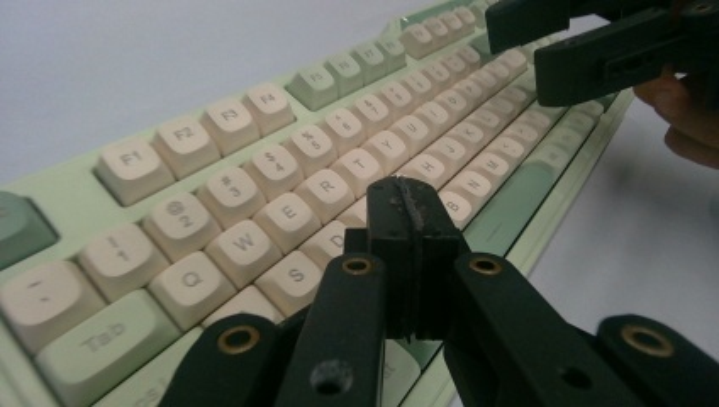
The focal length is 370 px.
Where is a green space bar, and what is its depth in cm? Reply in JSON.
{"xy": [492, 233], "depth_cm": 14.0}
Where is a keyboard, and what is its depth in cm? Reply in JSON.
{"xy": [199, 239], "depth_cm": 11.0}
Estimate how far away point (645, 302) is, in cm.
17.1
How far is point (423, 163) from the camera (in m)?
0.15
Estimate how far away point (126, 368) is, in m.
0.09
